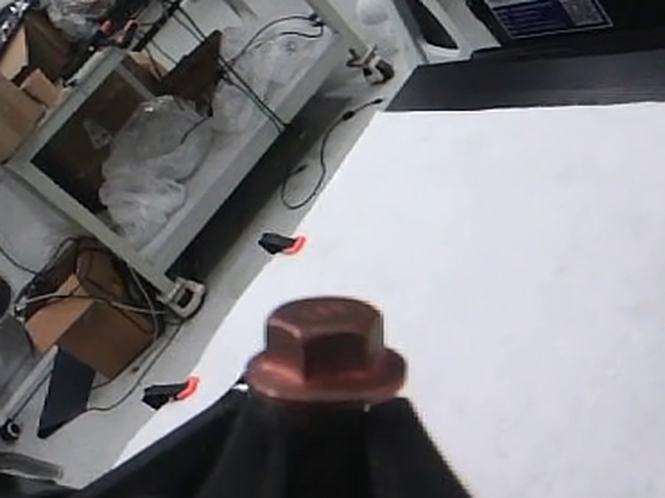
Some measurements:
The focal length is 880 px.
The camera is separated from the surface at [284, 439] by 0.10 m.
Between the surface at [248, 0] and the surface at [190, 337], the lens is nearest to the surface at [190, 337].
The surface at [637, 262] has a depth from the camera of 0.51 m.
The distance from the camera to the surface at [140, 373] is 2.51 m.
